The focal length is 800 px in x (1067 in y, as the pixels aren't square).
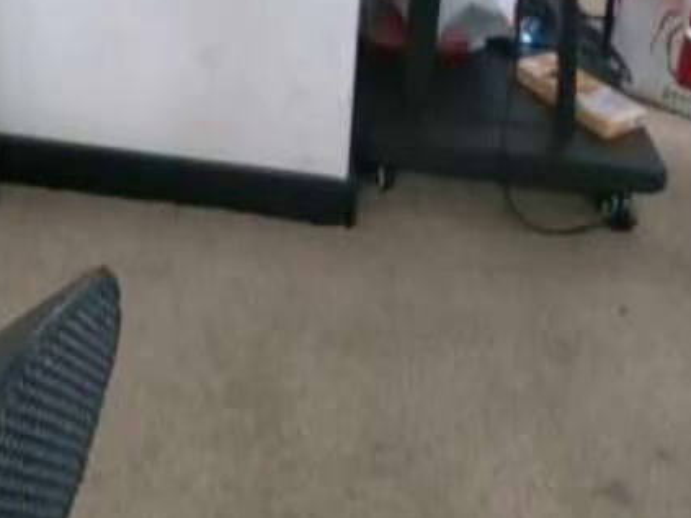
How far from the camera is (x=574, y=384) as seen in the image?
0.815 m

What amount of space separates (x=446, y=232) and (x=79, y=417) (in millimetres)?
901

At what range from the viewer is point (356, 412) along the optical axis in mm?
757

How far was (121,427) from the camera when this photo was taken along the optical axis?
2.351ft

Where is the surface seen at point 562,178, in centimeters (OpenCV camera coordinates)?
(28.2, -7.7, 101.6)

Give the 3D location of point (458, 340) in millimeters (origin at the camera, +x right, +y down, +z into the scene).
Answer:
(121, 65, 848)

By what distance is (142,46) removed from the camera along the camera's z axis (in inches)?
35.39

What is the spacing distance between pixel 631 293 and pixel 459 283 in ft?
0.692

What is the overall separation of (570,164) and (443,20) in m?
0.231

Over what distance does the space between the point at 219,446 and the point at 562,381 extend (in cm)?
35.2

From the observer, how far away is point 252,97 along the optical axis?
0.921 meters

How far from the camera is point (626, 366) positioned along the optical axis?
2.775 feet

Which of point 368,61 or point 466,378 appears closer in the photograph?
point 466,378

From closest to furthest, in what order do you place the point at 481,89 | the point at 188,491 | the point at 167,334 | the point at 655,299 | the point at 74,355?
1. the point at 74,355
2. the point at 188,491
3. the point at 167,334
4. the point at 655,299
5. the point at 481,89

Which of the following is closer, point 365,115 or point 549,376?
point 549,376

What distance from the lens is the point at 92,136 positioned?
946 millimetres

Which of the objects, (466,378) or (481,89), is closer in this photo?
(466,378)

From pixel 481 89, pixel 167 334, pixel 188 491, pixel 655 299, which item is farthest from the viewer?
pixel 481 89

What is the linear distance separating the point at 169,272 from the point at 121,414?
0.588 feet

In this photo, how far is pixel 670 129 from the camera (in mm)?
1296

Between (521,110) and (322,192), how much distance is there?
0.314m

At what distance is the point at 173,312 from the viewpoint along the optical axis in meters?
0.831

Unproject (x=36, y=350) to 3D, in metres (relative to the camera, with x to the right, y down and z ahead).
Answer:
(-0.036, 0.008, 0.095)
